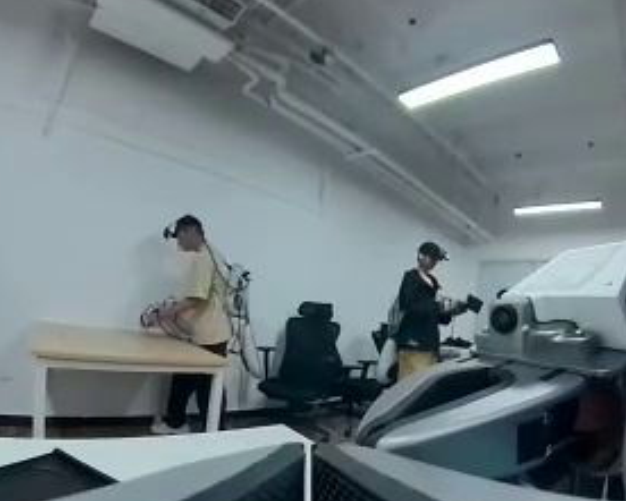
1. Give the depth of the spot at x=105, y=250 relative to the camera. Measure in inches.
87.8 inches.
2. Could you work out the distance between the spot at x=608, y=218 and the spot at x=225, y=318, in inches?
235.2 inches.
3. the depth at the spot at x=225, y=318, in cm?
246.9 centimetres.
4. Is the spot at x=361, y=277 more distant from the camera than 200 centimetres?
Yes.
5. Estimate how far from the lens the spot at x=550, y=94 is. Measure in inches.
127.0 inches.
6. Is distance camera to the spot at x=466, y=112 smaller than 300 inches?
Yes.
